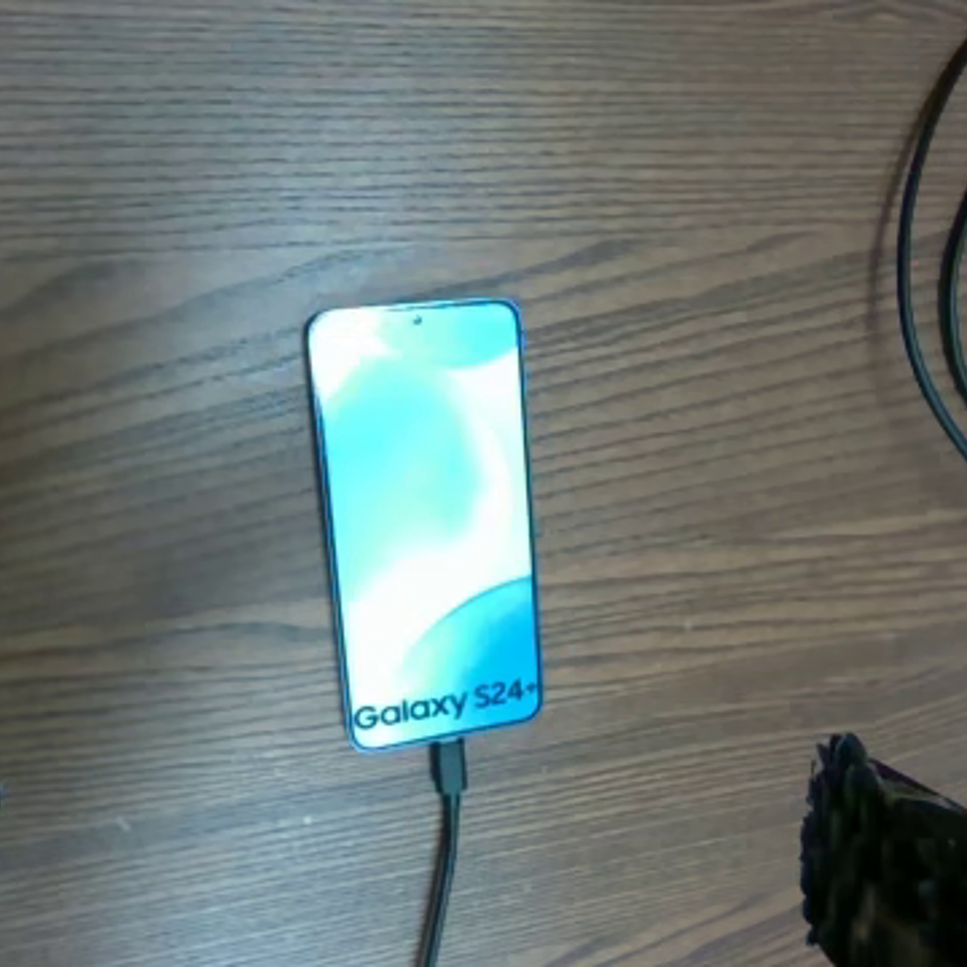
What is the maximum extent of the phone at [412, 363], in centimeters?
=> 15.8 centimetres.
